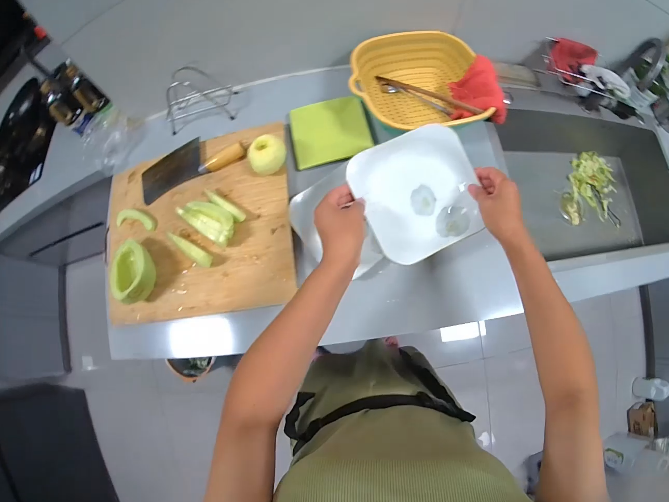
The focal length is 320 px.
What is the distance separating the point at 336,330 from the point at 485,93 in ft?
1.675

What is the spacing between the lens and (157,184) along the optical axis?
0.613 meters

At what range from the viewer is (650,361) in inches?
37.04

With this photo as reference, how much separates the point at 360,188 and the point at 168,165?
1.431ft

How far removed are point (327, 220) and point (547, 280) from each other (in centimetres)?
28.4

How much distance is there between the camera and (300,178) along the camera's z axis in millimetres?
608

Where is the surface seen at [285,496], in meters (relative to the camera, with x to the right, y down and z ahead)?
(-0.049, 0.196, 0.201)

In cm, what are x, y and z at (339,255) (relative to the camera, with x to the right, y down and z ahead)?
(0.6, 0.5, 37.2)

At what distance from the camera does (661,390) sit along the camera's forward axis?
80.8 centimetres

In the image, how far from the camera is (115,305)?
0.566 metres

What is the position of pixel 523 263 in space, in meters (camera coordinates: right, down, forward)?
(0.232, 0.012, 0.346)

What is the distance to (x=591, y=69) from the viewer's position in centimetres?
43.6

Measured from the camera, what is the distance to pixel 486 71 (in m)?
0.482

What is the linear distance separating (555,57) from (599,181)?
0.457 meters

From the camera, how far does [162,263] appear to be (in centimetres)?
56.5

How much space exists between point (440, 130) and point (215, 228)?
1.335ft

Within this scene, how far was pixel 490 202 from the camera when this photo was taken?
1.288ft

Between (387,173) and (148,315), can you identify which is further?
(148,315)

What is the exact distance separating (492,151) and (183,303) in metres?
0.676
